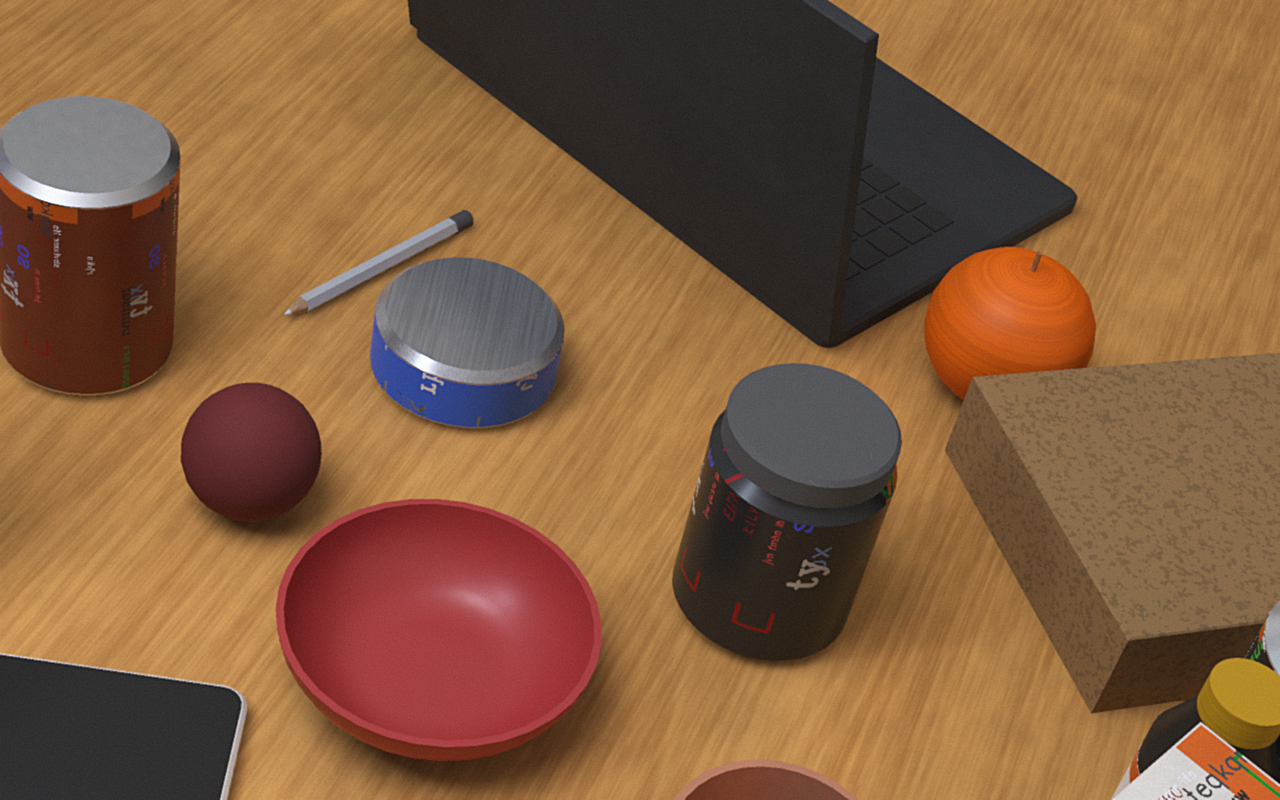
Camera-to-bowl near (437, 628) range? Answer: roughly 83.8 centimetres
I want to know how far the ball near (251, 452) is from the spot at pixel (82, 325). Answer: roughly 10.3 centimetres
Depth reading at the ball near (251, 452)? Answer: roughly 82.9 centimetres
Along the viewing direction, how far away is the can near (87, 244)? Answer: roughly 84.3 centimetres
